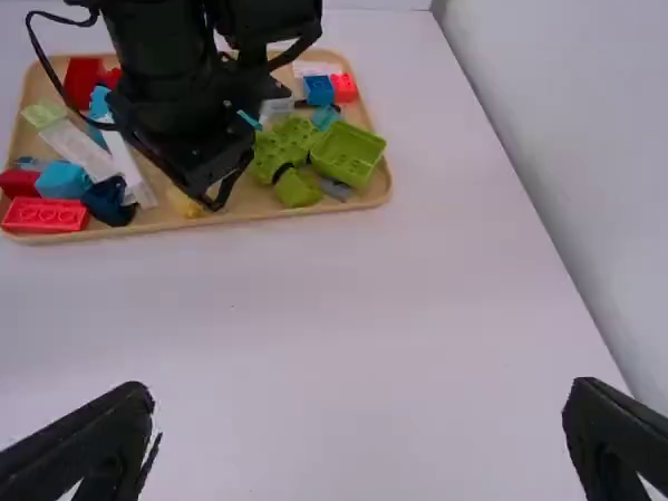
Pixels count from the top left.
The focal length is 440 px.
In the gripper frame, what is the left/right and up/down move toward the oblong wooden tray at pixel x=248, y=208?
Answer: It's 0.114 m left and 0.089 m down.
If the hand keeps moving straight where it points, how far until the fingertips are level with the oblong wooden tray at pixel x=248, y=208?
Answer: 0.346 m in the pointing direction.
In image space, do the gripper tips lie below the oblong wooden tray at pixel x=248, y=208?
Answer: Yes.
